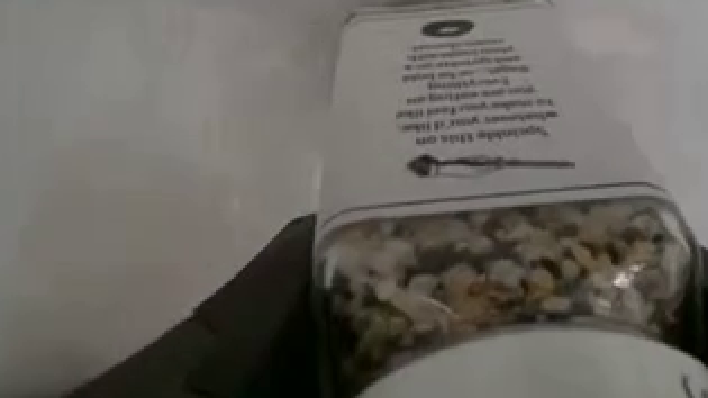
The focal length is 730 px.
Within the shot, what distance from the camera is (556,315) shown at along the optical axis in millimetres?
75

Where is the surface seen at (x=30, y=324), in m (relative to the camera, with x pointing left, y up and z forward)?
(0.078, -0.030, 0.188)

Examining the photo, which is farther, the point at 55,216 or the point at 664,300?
the point at 55,216

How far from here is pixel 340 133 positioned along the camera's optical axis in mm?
105

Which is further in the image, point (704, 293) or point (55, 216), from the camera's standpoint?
point (55, 216)

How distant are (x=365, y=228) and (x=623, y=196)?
30 mm

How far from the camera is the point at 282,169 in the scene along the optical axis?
16.6 centimetres

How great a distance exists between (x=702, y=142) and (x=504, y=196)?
0.366 feet

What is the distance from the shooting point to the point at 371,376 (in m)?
0.08

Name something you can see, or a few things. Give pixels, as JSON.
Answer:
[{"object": "clear jar", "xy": [495, 282]}]

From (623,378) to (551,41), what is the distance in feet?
0.23

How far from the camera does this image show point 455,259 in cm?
7.8

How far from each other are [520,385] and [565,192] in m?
0.03

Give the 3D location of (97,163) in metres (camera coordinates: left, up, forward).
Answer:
(0.055, 0.008, 0.162)

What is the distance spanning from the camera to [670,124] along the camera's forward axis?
0.17 meters

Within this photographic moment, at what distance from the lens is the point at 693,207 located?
18.1 cm

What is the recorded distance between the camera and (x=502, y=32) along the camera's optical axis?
0.13 m

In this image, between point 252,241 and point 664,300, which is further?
point 252,241
